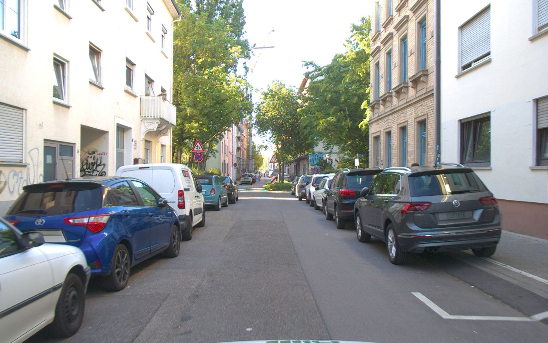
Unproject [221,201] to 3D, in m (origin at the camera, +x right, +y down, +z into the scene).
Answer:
(-2.50, 1.35, 20.14)

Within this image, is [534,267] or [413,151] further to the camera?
[413,151]

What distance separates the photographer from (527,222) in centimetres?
1049

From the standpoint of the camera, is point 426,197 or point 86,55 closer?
point 426,197

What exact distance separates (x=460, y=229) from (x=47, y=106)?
432 inches

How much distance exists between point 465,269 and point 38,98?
1098 cm

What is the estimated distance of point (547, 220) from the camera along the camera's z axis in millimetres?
9775

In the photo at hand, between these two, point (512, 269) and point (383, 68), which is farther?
point (383, 68)

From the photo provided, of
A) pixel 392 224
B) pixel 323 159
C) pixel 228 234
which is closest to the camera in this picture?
pixel 392 224

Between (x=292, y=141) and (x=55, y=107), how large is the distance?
106 ft

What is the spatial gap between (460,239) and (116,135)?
48.9 feet

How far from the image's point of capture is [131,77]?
21240 mm

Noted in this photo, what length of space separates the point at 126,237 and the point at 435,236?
15.6ft

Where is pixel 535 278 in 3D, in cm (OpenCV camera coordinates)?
(371, 151, 666)

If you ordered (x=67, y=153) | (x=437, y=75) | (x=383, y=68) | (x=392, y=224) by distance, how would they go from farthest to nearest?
(x=383, y=68), (x=437, y=75), (x=67, y=153), (x=392, y=224)

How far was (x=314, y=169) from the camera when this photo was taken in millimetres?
61852

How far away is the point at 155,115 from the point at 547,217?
1739 centimetres

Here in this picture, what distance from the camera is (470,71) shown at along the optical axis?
43.5 ft

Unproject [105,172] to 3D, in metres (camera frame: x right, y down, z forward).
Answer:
(-6.68, 0.13, 17.76)

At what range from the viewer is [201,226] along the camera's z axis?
13572 mm

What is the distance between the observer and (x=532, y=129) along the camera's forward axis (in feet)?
33.8

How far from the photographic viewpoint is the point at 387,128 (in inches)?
882

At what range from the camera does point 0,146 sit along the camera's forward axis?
1056 centimetres
